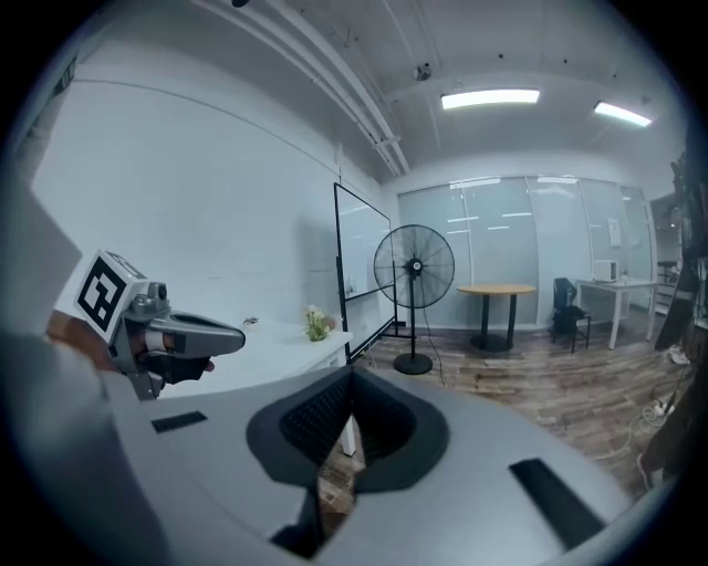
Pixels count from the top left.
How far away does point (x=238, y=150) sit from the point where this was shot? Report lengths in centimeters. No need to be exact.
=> about 74 centimeters
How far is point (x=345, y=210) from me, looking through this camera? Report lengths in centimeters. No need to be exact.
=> about 127 centimeters
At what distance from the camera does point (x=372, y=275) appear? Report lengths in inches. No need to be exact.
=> about 64 inches
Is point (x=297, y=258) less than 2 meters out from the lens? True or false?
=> true
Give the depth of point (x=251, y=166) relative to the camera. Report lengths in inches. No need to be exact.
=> about 33 inches
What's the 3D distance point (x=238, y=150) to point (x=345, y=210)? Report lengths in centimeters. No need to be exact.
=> about 87 centimeters
